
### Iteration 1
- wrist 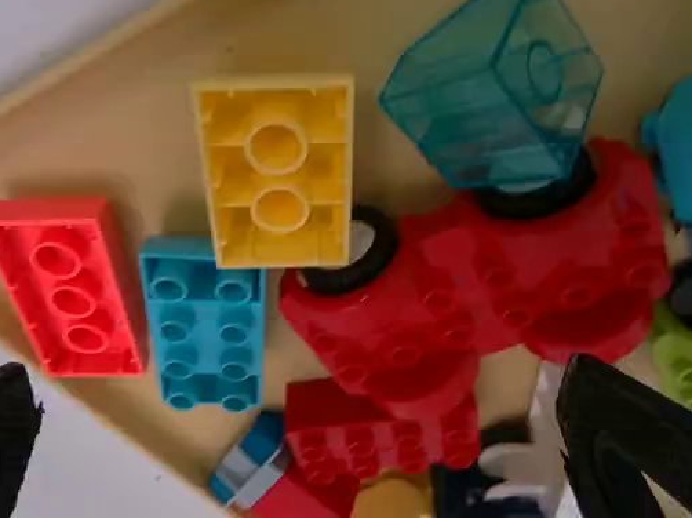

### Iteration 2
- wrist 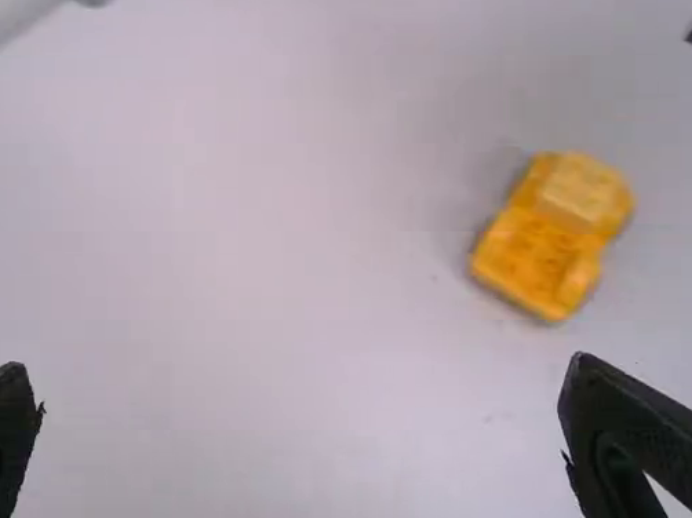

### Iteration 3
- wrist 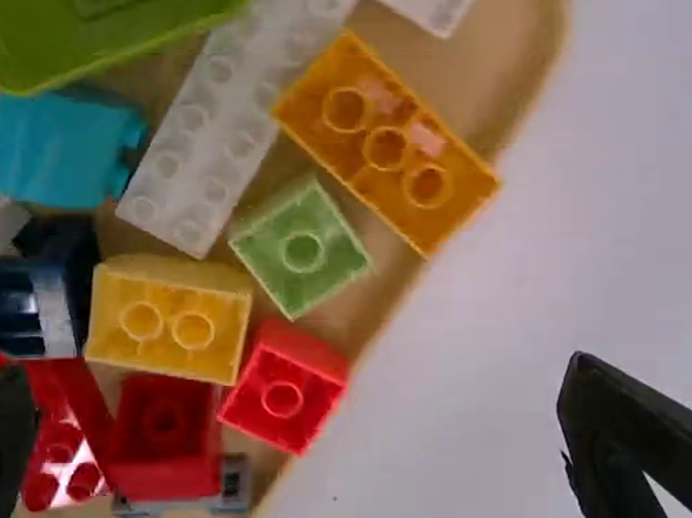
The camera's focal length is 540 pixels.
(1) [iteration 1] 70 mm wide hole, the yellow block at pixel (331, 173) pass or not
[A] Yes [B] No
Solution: A
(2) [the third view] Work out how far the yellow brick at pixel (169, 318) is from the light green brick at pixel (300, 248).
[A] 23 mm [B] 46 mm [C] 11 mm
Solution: B
